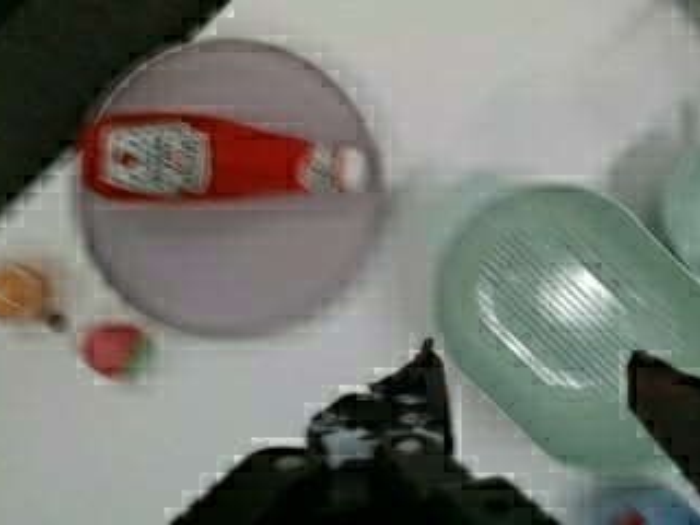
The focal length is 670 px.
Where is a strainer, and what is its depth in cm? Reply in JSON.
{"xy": [582, 329], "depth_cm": 53.3}
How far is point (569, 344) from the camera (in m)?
0.533
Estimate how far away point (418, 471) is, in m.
0.101
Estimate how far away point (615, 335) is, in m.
0.533
